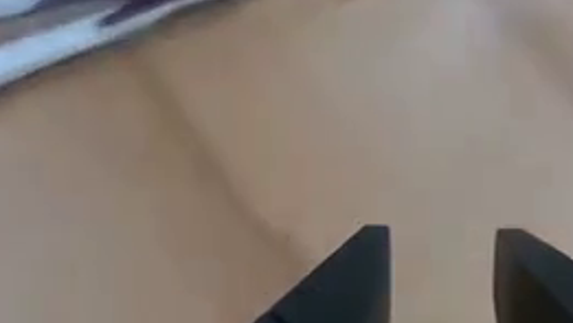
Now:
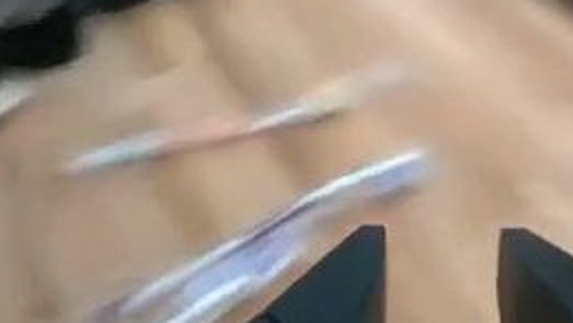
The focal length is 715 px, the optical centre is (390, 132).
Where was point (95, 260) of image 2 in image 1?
out of view
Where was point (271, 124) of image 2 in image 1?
out of view
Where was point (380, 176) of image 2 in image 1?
out of view
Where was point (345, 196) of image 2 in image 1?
out of view
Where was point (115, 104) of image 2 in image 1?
out of view
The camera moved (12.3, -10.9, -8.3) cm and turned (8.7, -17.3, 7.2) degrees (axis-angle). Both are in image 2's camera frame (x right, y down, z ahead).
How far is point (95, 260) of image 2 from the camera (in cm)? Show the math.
Same point in image 1: out of view, so can't triangulate
Depth ≈ 36.7 cm
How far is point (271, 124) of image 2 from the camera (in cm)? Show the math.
Same point in image 1: out of view, so can't triangulate
Depth ≈ 44.1 cm
